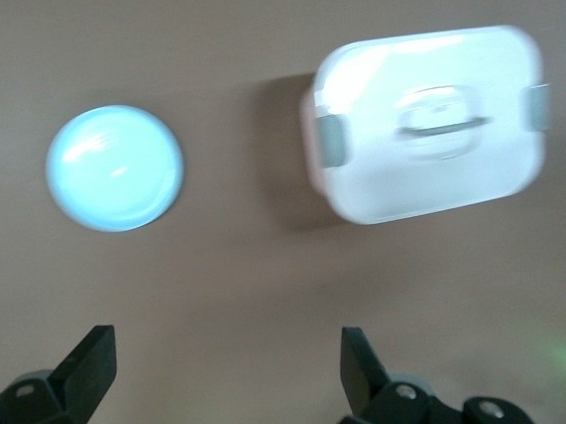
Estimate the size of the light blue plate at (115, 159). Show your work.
Actual span ≈ 19.6 cm
Edge pixels: (50, 187), (178, 149)
Span in pixels = √((178 − 50)² + (187 − 149)²) = 134 px
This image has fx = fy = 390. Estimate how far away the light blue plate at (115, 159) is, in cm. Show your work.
Distance from the camera = focal length × actual span ÷ span in pixels = 390 × 19.6 ÷ 134 = 57.0 cm
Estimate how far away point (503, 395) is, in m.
0.789
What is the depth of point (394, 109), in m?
0.502
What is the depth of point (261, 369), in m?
0.676
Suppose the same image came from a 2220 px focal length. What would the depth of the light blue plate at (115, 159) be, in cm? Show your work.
Distance from the camera = focal length × actual span ÷ span in pixels = 2220 × 19.6 ÷ 134 = 324.7 cm
